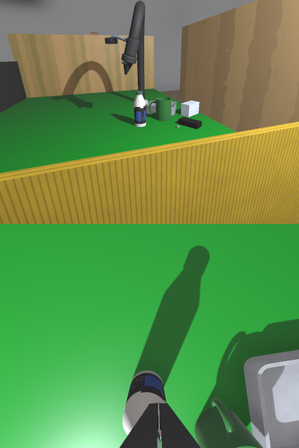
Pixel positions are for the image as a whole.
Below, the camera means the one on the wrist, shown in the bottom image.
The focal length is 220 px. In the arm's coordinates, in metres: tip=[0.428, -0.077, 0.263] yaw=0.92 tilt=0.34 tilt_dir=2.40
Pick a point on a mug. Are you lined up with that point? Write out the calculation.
Mug: pixel (216, 430)
Going straight down, the gripper lands at: (152, 343)
Gap right in the picture ~ 0.088 m
Gap up in the picture ~ -0.115 m
Picture right, in the arm's axes = (cos(yaw), sin(yaw)) = (cos(0.92), sin(0.92)) = (0.606, 0.796)
Picture up, in the arm's axes = (-sin(yaw), cos(yaw)) = (-0.796, 0.606)
Move = gap right * picture right + gap up * picture up = 0.088 * (0.606, 0.796) + (-0.115) * (-0.796, 0.606) = (0.145, 0.000) m
Goal = tip + move = (0.428, -0.077) + (0.145, 0.000) = (0.573, -0.077) m
Distance to move = sqrt(0.145**2 + 0.000**2) = 0.145 m
Lined up (within 0.02 m)? 0.145 >= 0.02, so no
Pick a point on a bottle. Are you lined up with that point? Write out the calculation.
Bottle: pixel (141, 398)
Going straight down, the gripper lands at: (152, 343)
Gap right in the picture ~ -0.015 m
Gap up in the picture ~ -0.044 m
Picture right, in the arm's axes = (cos(yaw), sin(yaw)) = (cos(0.92), sin(0.92)) = (0.606, 0.796)
Picture up, in the arm's axes = (-sin(yaw), cos(yaw)) = (-0.796, 0.606)
Move = gap right * picture right + gap up * picture up = -0.015 * (0.606, 0.796) + (-0.044) * (-0.796, 0.606) = (0.026, -0.039) m
Goal = tip + move = (0.428, -0.077) + (0.026, -0.039) = (0.454, -0.116) m
Distance to move = sqrt(0.026**2 + (-0.039)**2) = 0.047 m
Lined up (within 0.02 m)? 0.047 >= 0.02, so no
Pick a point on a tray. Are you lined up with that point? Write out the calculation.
Tray: pixel (298, 400)
Going straight down, the gripper lands at: (152, 343)
Gap right in the picture ~ 0.245 m
Gap up in the picture ~ -0.100 m
Picture right, in the arm's axes = (cos(yaw), sin(yaw)) = (cos(0.92), sin(0.92)) = (0.606, 0.796)
Picture up, in the arm's axes = (-sin(yaw), cos(yaw)) = (-0.796, 0.606)
Move = gap right * picture right + gap up * picture up = 0.245 * (0.606, 0.796) + (-0.100) * (-0.796, 0.606) = (0.228, 0.134) m
Goal = tip + move = (0.428, -0.077) + (0.228, 0.134) = (0.656, 0.057) m
Distance to move = sqrt(0.228**2 + 0.134**2) = 0.264 m
Lined up (within 0.02 m)? 0.264 >= 0.02, so no
